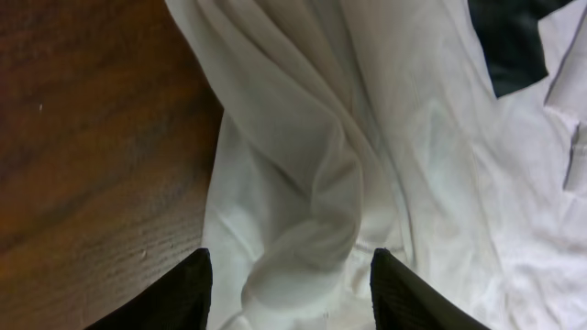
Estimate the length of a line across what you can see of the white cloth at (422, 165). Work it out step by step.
Real size: about 15.1 cm
Endpoints: (215, 165), (568, 165)
Size in the image = 568 - 215 = 353 px
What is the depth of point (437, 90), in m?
0.111
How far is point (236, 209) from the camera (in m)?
0.122
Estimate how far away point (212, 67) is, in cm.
10.8
